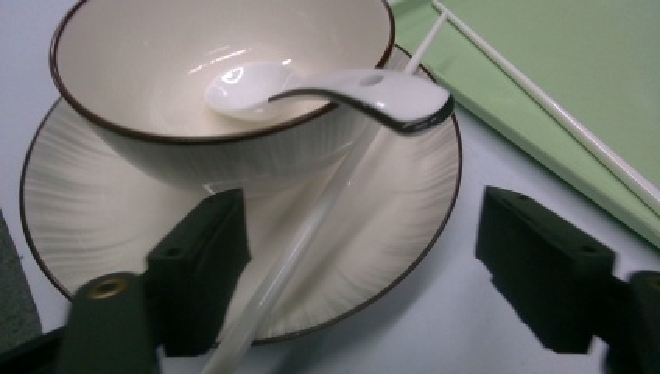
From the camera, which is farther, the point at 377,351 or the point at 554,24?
the point at 554,24

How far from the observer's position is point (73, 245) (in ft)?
0.405

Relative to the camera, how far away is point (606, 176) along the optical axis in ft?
0.574

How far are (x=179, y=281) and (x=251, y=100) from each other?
0.364 ft

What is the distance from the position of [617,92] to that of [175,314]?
26.8 centimetres

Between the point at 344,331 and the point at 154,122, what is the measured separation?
117 millimetres

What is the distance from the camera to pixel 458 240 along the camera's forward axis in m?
0.154

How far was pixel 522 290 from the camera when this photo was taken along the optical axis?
80 mm

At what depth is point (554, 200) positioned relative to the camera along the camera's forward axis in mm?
168

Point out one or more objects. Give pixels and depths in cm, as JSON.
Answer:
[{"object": "white spoon", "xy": [343, 88], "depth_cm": 8.5}]

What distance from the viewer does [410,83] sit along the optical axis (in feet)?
0.258

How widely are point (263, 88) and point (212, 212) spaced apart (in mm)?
97

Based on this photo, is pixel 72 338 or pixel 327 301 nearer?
pixel 72 338

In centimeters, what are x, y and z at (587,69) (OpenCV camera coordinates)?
(17.0, -7.8, 22.1)

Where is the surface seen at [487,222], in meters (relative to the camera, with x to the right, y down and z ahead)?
(0.043, 0.009, 0.092)

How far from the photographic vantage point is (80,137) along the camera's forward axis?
0.497 ft

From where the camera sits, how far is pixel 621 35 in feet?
0.801

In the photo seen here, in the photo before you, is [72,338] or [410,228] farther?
[410,228]
